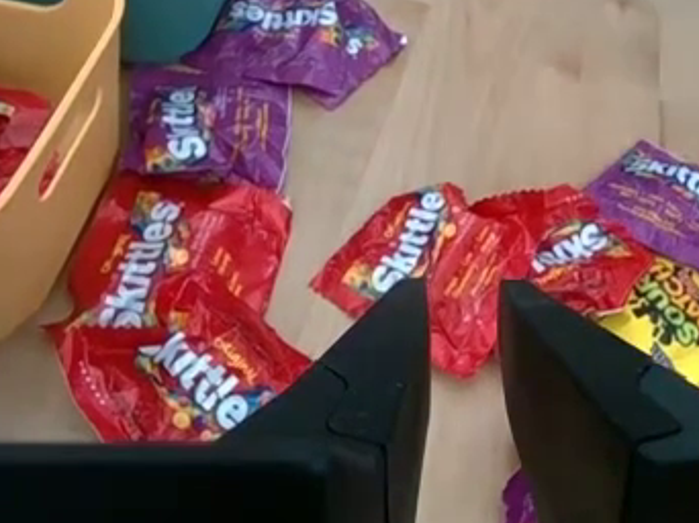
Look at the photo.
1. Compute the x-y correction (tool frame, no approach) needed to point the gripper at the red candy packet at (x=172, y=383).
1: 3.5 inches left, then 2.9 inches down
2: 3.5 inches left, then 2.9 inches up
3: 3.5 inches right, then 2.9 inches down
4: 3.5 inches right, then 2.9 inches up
1
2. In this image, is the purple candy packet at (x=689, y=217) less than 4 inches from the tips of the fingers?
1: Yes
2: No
2
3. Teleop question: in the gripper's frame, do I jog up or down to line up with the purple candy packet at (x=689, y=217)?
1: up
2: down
2
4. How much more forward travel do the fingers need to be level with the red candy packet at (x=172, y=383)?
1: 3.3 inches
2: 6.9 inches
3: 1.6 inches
1
